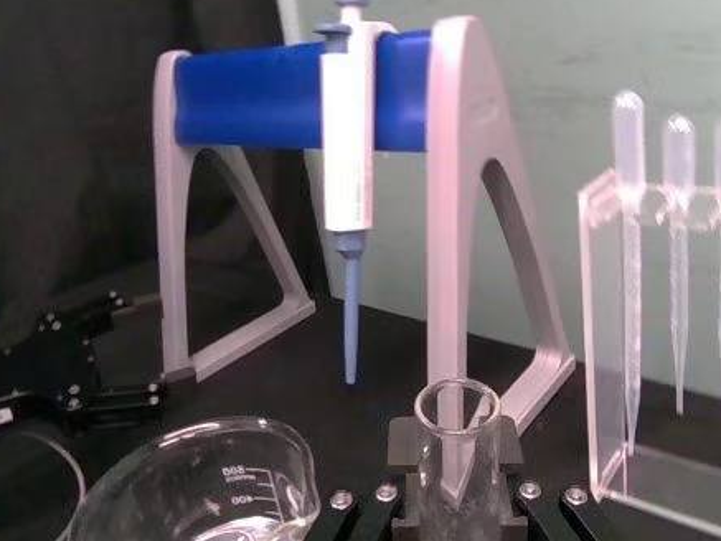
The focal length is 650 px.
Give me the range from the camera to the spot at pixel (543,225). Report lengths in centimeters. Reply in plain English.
The spot at pixel (543,225) is at a depth of 84.4 centimeters.
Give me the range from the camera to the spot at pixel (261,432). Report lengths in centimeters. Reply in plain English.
The spot at pixel (261,432) is at a depth of 30.8 centimeters.
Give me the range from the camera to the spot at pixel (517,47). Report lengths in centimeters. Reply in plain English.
The spot at pixel (517,47) is at a depth of 76.2 centimeters.
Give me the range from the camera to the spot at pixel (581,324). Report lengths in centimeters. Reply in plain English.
The spot at pixel (581,324) is at a depth of 87.1 centimeters.
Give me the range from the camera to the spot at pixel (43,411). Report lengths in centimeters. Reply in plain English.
The spot at pixel (43,411) is at a depth of 39.7 centimeters.
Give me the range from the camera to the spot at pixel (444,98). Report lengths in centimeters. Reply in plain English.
The spot at pixel (444,98) is at a depth of 34.4 centimeters.
